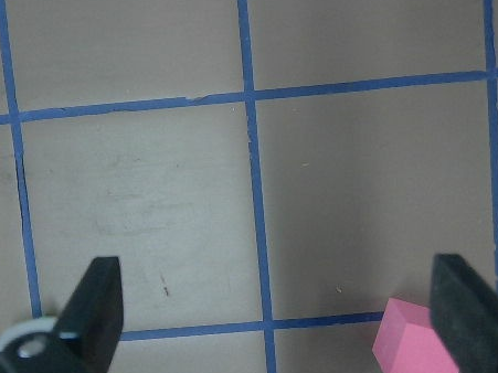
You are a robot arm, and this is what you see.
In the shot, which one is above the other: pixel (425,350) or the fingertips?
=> The fingertips
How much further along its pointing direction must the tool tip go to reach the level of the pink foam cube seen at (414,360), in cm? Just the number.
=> 27.6
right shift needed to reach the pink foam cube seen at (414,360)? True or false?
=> True
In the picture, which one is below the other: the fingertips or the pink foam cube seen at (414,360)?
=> The pink foam cube seen at (414,360)
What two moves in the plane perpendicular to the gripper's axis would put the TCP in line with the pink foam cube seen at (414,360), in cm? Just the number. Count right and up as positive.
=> [14.4, -22.3]
